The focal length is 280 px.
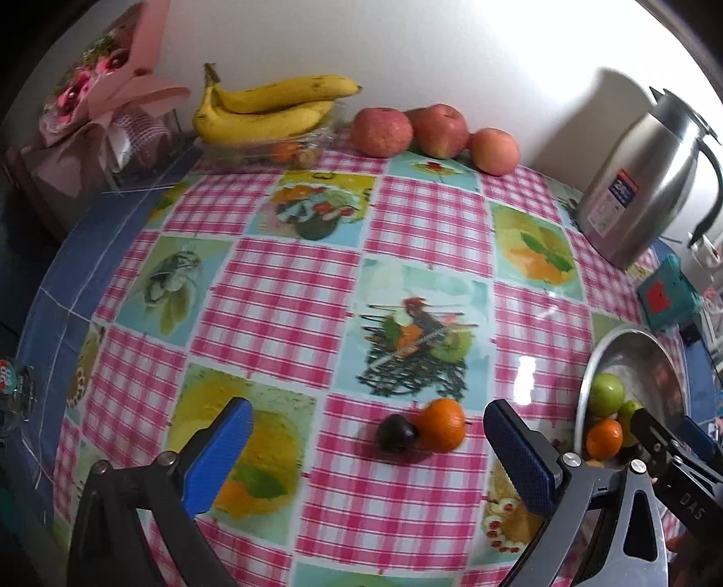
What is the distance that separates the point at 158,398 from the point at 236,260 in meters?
0.14

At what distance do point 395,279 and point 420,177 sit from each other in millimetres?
155

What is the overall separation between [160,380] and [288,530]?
15.7 centimetres

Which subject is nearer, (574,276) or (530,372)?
(530,372)

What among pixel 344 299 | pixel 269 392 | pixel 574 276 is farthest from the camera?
pixel 574 276

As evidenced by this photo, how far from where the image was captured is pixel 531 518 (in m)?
0.14

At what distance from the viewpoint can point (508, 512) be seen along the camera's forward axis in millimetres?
150

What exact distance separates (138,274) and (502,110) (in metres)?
0.51

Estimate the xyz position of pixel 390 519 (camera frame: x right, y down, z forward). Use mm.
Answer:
(16, 135, 151)

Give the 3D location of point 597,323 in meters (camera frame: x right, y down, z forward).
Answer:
(0.247, 0.006, 0.221)

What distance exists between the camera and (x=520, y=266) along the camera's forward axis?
24.4cm

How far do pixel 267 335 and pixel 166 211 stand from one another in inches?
9.45

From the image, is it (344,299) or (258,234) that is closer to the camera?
(344,299)

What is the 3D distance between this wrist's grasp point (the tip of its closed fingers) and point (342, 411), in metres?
0.06

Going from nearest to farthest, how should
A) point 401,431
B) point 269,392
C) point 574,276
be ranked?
point 401,431 < point 269,392 < point 574,276

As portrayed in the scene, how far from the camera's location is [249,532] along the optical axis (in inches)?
5.45

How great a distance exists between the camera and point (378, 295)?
8.84 inches

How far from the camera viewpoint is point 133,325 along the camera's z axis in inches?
7.95

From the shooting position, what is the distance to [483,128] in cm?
28.6

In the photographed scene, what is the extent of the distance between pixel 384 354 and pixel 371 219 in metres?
0.14

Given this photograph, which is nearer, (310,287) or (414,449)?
(414,449)

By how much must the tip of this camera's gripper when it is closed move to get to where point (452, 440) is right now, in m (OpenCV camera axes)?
(0.052, 0.039, 0.020)

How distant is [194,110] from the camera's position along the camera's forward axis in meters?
0.32

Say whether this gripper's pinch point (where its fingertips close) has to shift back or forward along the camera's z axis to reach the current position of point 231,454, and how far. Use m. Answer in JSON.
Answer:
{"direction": "back", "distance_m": 0.046}

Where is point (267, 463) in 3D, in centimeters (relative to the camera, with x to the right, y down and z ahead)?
(-6.8, 10.1, 16.4)

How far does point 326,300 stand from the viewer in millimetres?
221

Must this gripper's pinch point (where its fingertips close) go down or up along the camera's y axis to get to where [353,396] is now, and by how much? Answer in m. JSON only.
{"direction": "down", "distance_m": 0.020}
